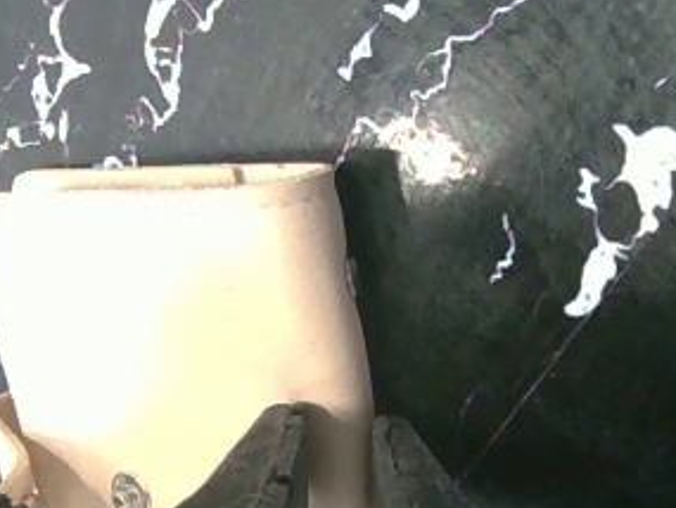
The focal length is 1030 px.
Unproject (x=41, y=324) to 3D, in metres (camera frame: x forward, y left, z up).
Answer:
(0.174, 0.050, -0.012)

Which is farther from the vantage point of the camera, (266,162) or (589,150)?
(266,162)

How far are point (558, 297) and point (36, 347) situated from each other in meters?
0.094

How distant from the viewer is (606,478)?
0.422 feet

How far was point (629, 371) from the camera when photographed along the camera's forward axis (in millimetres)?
123

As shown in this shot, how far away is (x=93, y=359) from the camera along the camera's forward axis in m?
0.168

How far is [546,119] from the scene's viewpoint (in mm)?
122

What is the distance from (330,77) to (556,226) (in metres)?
0.039

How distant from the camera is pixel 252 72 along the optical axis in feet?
0.497

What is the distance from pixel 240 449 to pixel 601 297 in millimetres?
47

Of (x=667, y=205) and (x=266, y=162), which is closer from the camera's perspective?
(x=667, y=205)

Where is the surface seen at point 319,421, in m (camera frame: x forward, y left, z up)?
(0.146, 0.003, -0.024)

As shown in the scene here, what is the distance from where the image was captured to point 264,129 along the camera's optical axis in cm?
15.3

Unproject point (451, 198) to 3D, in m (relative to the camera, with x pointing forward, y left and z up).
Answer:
(0.134, -0.015, 0.007)

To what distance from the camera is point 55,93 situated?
0.184 m

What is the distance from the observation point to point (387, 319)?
0.146 metres

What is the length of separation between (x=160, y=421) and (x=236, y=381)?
0.019 meters

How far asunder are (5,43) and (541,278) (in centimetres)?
11.4

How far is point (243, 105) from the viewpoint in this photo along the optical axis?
15.4 centimetres
